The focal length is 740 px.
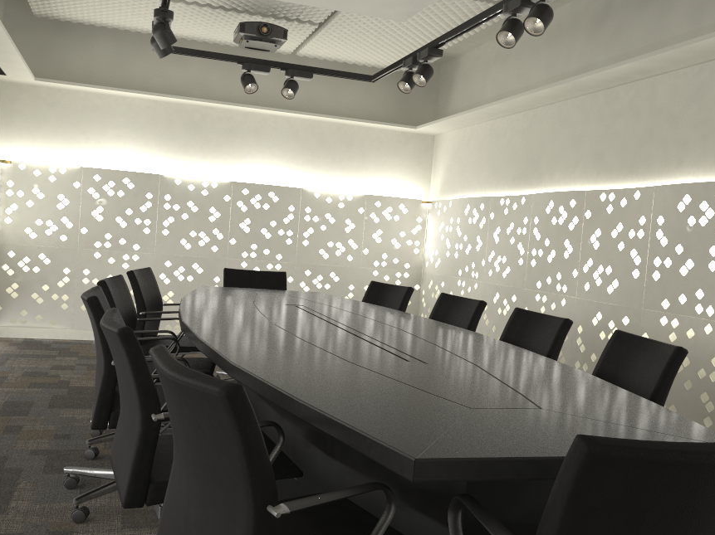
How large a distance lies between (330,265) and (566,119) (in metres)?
2.47

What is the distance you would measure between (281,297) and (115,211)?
98.1 inches

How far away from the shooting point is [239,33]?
15.9 feet

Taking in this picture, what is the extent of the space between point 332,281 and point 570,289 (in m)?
2.45

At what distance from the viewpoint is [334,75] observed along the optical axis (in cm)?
484

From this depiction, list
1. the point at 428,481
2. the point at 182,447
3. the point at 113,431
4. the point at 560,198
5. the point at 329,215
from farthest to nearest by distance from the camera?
the point at 329,215
the point at 560,198
the point at 113,431
the point at 182,447
the point at 428,481

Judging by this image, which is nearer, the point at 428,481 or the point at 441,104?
the point at 428,481

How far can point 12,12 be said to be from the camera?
571cm

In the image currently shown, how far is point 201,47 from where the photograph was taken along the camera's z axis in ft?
20.2

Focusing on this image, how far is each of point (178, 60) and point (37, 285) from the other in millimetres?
2167

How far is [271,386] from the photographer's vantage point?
5.60ft

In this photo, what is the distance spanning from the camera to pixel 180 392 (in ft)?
4.36

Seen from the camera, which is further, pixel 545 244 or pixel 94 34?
pixel 94 34

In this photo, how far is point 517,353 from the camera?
2561 millimetres

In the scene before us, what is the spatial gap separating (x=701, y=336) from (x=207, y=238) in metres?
4.04

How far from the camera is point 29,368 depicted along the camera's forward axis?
474cm

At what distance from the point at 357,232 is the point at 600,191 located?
2616 millimetres

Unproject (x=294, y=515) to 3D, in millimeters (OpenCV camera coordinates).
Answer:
(-140, 550, 1623)

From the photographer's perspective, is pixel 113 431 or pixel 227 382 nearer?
pixel 227 382

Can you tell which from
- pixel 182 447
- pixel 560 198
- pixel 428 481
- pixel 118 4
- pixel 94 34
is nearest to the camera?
pixel 428 481

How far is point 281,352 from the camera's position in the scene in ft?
7.11

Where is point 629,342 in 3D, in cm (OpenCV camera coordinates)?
(95, 26, 259)

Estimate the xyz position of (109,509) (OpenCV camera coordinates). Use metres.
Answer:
(-0.87, 0.85, 2.55)
